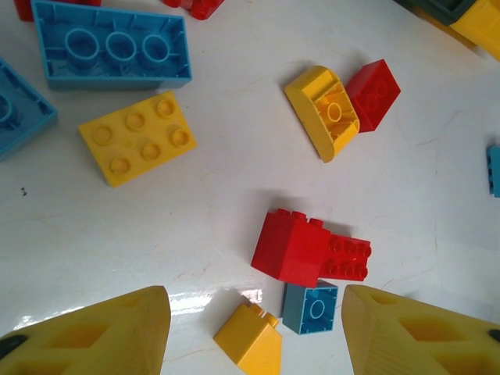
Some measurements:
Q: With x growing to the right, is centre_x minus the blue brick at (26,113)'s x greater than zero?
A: yes
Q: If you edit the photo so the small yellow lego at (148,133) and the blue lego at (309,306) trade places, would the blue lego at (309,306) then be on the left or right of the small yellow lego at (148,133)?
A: left
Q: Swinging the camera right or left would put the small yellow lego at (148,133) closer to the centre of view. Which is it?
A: left
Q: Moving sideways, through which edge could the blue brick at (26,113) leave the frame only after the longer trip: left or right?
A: right
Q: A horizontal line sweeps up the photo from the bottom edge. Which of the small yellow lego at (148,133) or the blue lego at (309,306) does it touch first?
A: the blue lego
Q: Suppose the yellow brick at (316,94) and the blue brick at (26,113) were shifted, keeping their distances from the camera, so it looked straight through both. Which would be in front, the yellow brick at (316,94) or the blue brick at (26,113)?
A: the blue brick
